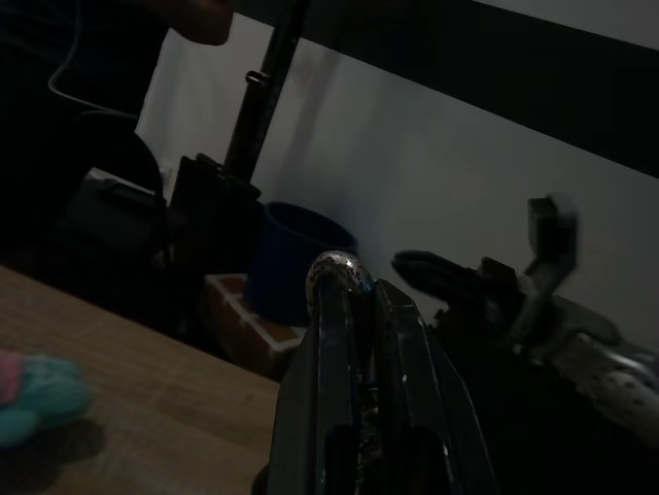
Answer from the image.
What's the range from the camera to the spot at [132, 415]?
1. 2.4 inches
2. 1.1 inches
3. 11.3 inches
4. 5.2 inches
3
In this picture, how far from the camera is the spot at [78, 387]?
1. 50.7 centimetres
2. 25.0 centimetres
2
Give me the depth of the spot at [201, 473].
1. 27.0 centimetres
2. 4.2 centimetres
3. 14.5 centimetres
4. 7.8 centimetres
1
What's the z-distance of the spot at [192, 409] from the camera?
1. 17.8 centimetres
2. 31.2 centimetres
2
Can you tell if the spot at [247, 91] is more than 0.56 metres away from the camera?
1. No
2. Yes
2
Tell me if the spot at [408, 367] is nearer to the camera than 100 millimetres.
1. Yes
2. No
1
